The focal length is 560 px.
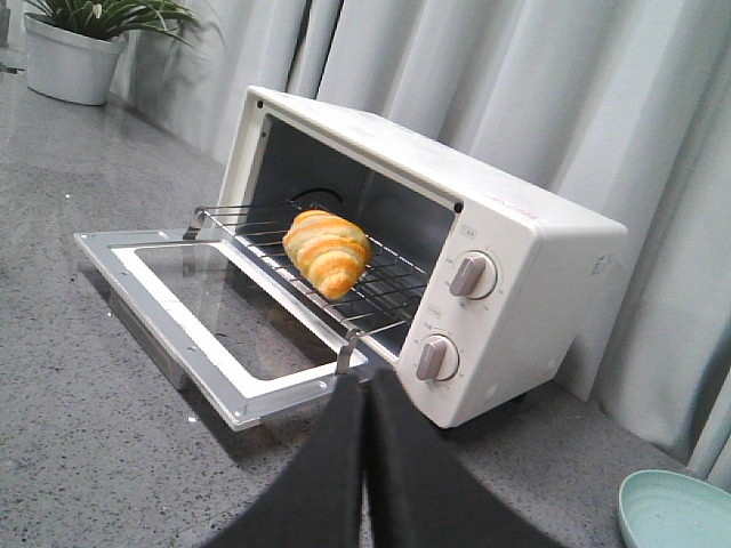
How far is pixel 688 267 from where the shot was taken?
60.8 centimetres

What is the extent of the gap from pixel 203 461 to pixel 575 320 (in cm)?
36.2

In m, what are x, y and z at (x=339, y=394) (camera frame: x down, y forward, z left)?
(0.024, 0.100, 0.005)

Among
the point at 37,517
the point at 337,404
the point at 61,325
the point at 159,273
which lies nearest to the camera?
the point at 337,404

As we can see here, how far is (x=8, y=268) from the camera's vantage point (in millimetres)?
503

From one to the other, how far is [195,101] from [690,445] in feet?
3.230

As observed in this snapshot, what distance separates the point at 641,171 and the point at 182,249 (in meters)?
0.496

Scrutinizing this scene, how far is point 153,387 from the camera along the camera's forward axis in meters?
0.420

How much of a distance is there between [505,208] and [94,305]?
1.183 feet

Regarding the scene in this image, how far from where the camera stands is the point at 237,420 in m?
0.366

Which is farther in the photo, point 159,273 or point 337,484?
point 159,273

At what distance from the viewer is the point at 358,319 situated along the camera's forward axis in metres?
0.572

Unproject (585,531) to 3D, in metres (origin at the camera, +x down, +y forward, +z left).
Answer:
(0.209, 0.437, -0.167)

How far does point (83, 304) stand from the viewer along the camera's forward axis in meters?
0.492

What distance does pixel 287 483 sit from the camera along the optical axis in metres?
0.075

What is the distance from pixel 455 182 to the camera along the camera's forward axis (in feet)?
1.489

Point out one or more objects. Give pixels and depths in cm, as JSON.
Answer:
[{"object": "potted plant", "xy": [81, 46], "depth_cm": 103.2}]

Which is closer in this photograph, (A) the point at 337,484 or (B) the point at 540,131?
(A) the point at 337,484
